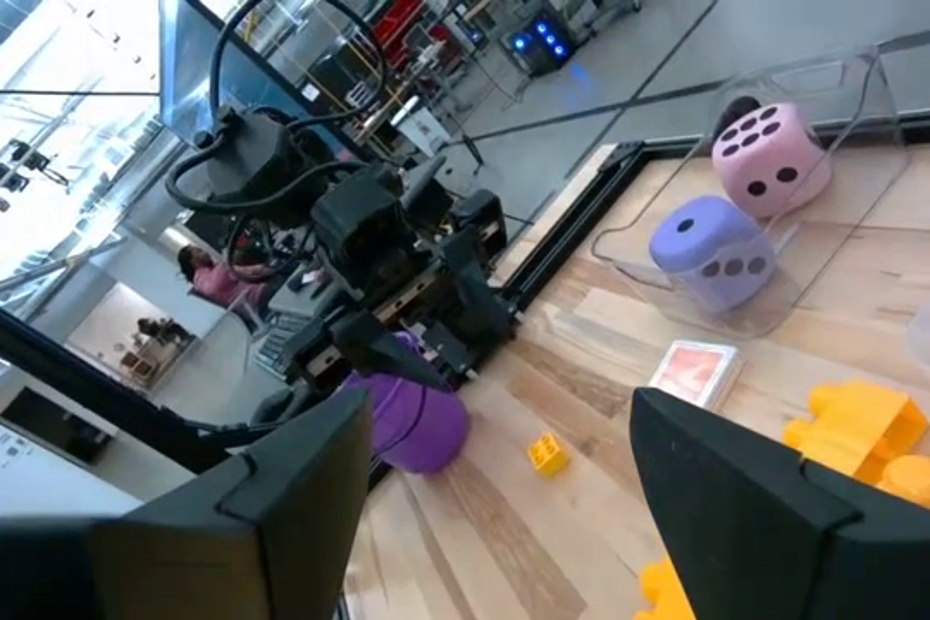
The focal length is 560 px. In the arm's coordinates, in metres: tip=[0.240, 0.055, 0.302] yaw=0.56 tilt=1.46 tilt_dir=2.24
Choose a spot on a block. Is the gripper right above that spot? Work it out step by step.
Block: pixel (870, 424)
Where the gripper would land: below the picture
Offset right in the picture: about 0.062 m
Offset up in the picture: about 0.176 m
Picture right, in the arm's axes = (cos(yaw), sin(yaw)) = (cos(0.56), sin(0.56)) = (0.847, 0.531)
Picture up, in the arm's axes = (-sin(yaw), cos(yaw)) = (-0.531, 0.847)
Move = offset right * picture right + offset up * picture up = 0.062 * (0.847, 0.531) + 0.176 * (-0.531, 0.847) = (-0.041, 0.182) m
Target = tip + move = (0.240, 0.055) + (-0.041, 0.182) = (0.199, 0.237) m
Distance to move = sqrt((-0.041)^2 + 0.182^2) = 0.187 m
Lined up (within 0.02 m)? 0.187 >= 0.02, so no
